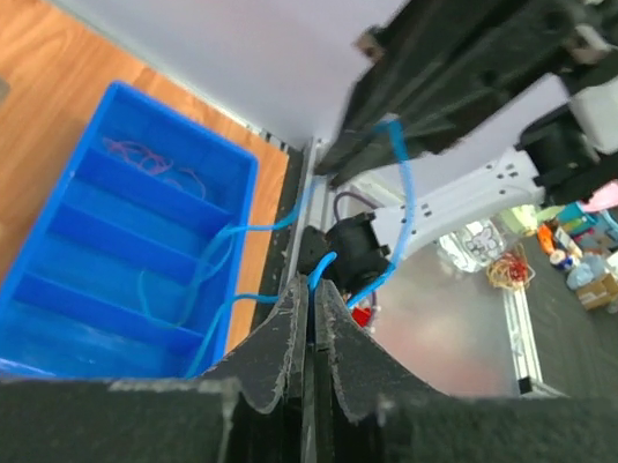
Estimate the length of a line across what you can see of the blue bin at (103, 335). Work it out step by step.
Physical size ≈ 20.0 cm
Edge pixels: (33, 225), (228, 329)
Apparent size = √((228 - 33)² + (329 - 225)²) = 221 px
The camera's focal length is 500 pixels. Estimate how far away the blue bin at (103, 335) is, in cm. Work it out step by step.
Depth = focal length × physical size / apparent size = 500 × 20.0 / 221 = 45.2 cm
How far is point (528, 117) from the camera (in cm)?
82.1
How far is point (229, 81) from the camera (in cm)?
84.7
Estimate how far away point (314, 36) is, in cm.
77.3
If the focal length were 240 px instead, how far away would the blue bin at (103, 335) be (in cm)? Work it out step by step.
Depth = focal length × physical size / apparent size = 240 × 20.0 / 221 = 21.7 cm
